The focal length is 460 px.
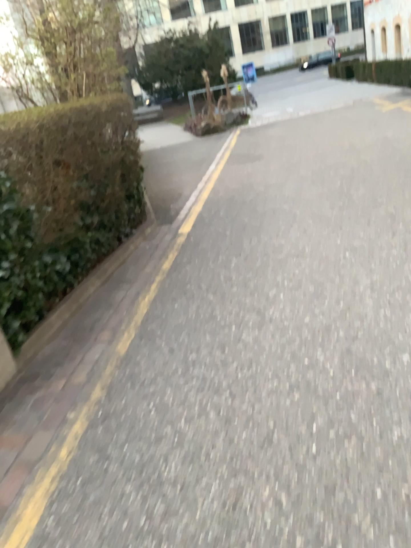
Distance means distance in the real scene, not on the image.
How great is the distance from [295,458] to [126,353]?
55.1 inches

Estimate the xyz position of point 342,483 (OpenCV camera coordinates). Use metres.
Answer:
(0.50, 0.77, 1.65)

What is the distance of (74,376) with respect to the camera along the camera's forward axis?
276 cm

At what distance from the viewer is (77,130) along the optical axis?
374 cm

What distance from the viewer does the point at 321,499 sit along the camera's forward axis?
161cm

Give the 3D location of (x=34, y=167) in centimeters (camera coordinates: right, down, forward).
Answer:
(-118, -70, 319)

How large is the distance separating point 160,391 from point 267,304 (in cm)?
102

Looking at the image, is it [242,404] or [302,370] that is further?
[302,370]

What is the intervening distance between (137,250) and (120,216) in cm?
39

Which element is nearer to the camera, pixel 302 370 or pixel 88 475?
pixel 88 475

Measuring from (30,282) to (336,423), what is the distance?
2106 millimetres

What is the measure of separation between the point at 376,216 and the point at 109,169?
2.55 m

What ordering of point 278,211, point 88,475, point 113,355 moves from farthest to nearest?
1. point 278,211
2. point 113,355
3. point 88,475

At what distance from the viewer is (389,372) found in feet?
7.08

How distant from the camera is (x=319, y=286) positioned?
10.3 feet

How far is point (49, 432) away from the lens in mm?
2316

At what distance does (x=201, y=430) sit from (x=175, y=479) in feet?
0.92

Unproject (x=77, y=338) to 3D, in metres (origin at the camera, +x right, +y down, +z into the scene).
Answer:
(-0.89, 0.49, 3.22)

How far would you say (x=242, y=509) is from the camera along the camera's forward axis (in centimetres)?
164

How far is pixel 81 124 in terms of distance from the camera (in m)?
3.82

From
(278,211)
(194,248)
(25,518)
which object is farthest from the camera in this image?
(278,211)

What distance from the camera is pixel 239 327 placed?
288cm

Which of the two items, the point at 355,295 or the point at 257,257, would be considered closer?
the point at 355,295
